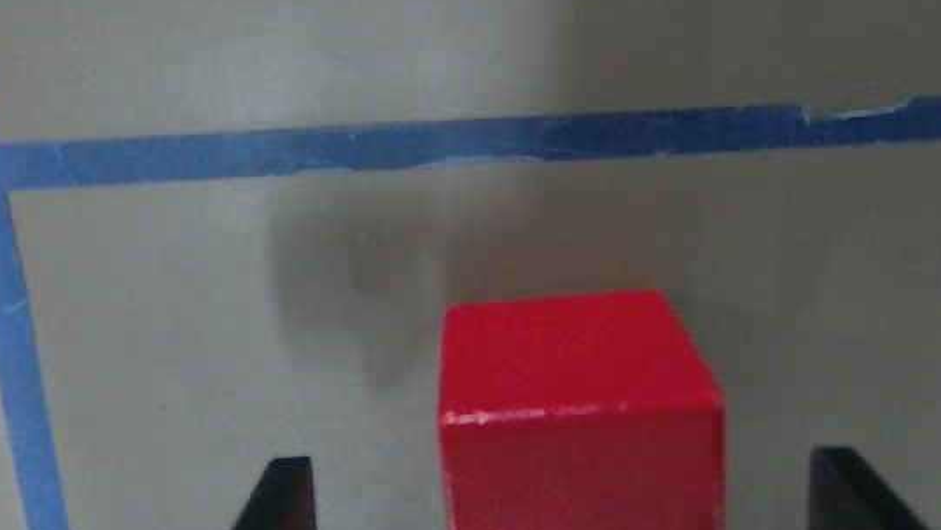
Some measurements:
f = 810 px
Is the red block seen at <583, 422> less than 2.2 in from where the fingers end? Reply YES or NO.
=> YES.
